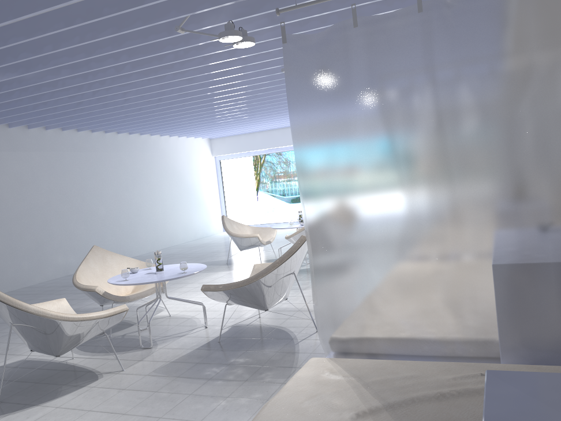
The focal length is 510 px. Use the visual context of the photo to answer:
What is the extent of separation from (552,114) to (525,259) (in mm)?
569

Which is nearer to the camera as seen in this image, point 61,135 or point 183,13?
point 183,13

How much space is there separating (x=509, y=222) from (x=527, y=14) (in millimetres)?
804

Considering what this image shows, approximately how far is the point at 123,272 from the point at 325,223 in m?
2.30

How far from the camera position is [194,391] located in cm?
307

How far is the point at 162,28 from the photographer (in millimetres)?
4171

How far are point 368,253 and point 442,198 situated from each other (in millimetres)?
401

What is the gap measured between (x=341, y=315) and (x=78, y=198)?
773 centimetres

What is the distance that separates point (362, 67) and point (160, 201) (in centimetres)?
945

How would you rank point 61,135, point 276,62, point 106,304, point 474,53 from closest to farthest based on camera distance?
point 474,53 < point 106,304 < point 276,62 < point 61,135

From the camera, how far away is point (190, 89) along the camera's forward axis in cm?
654

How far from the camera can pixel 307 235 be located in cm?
239

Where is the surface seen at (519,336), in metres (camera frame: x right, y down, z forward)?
(0.96, 0.51, 2.06)

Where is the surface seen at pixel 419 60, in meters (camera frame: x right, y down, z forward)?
(0.58, -0.62, 2.13)

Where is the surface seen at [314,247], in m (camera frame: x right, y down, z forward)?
(0.16, 0.17, 2.40)

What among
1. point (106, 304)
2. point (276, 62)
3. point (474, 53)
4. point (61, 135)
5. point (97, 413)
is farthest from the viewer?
point (61, 135)

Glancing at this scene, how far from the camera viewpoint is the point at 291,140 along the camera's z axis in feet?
40.9

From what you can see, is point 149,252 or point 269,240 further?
point 149,252

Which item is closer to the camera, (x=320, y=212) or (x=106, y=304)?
(x=320, y=212)

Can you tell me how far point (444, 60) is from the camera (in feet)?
6.82

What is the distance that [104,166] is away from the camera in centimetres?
970

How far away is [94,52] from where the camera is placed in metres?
4.46

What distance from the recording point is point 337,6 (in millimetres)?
3945
